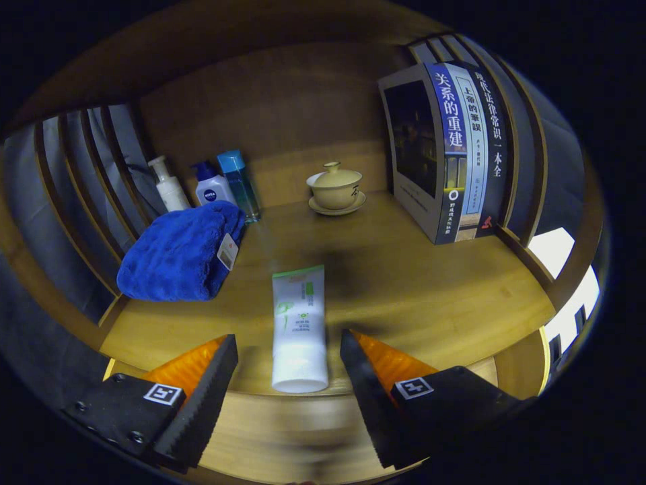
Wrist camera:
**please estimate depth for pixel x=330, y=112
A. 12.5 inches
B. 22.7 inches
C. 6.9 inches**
A. 12.5 inches

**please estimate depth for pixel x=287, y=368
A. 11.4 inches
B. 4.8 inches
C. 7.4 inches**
B. 4.8 inches

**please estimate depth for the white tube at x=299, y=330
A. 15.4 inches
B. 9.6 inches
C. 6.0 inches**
C. 6.0 inches

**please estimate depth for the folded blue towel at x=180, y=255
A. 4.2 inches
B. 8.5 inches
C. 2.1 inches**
B. 8.5 inches

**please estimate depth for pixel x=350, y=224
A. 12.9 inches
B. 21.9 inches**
A. 12.9 inches

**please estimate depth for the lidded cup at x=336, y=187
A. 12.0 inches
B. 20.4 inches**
A. 12.0 inches

